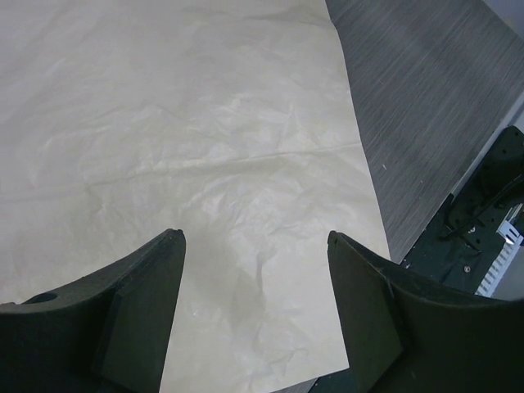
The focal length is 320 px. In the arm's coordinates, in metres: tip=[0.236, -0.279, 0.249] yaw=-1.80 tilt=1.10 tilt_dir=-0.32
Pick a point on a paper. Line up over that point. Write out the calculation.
Paper: pixel (197, 116)
Where the gripper would land: (221, 255)
Gap right in the picture: about -0.035 m
Gap up in the picture: about 0.166 m
Picture right, in the arm's axes = (cos(yaw), sin(yaw)) = (cos(-1.80), sin(-1.80)) = (-0.227, -0.974)
Picture up, in the arm's axes = (-sin(yaw), cos(yaw)) = (0.974, -0.227)
Move = gap right * picture right + gap up * picture up = -0.035 * (-0.227, -0.974) + 0.166 * (0.974, -0.227) = (0.170, -0.004) m
New position = tip + move = (0.236, -0.279) + (0.170, -0.004) = (0.406, -0.283) m
Length of the move = sqrt(0.170^2 + (-0.004)^2) = 0.170 m
Lined up before the move (within 0.02 m)? 0.170 >= 0.02, so no
